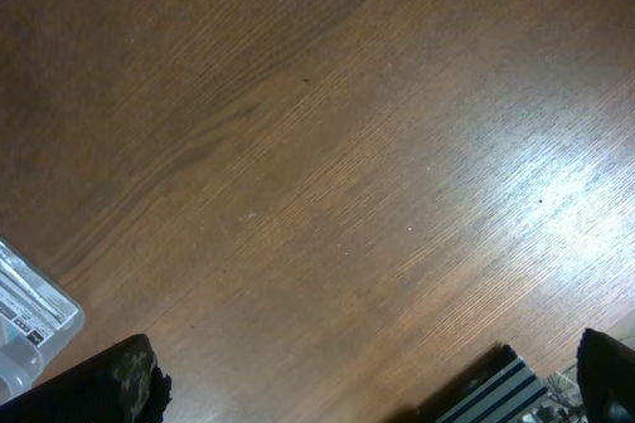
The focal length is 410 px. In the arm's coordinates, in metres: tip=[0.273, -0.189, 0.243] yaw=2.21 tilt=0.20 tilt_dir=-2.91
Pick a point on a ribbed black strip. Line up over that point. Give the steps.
Ribbed black strip: pixel (465, 407)
Spot straight below the gripper: (328, 176)
Offset right in the picture ~ 0.131 m
Offset up in the picture ~ -0.224 m
Picture right, in the arm's axes = (cos(yaw), sin(yaw)) = (cos(2.21), sin(2.21)) = (-0.597, 0.803)
Picture up, in the arm's axes = (-sin(yaw), cos(yaw)) = (-0.803, -0.597)
Move = offset right * picture right + offset up * picture up = 0.131 * (-0.597, 0.803) + (-0.224) * (-0.803, -0.597) = (0.102, 0.239) m
New position = tip + move = (0.273, -0.189) + (0.102, 0.239) = (0.375, 0.050) m
Length of the move = sqrt(0.102**2 + 0.239**2) = 0.260 m
Lined up to begin with (within 0.02 m)? 0.260 >= 0.02, so no
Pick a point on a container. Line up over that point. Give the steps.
Container: pixel (18, 317)
Spot straight below the gripper: (328, 176)
Offset right in the picture ~ -0.225 m
Offset up in the picture ~ -0.091 m
Picture right, in the arm's axes = (cos(yaw), sin(yaw)) = (cos(2.21), sin(2.21)) = (-0.597, 0.803)
Picture up, in the arm's axes = (-sin(yaw), cos(yaw)) = (-0.803, -0.597)
Move = offset right * picture right + offset up * picture up = -0.225 * (-0.597, 0.803) + (-0.091) * (-0.803, -0.597) = (0.207, -0.126) m
New position = tip + move = (0.273, -0.189) + (0.207, -0.126) = (0.480, -0.315) m
Length of the move = sqrt(0.207**2 + (-0.126)**2) = 0.242 m
Lined up to begin with (within 0.02 m)? 0.242 >= 0.02, so no
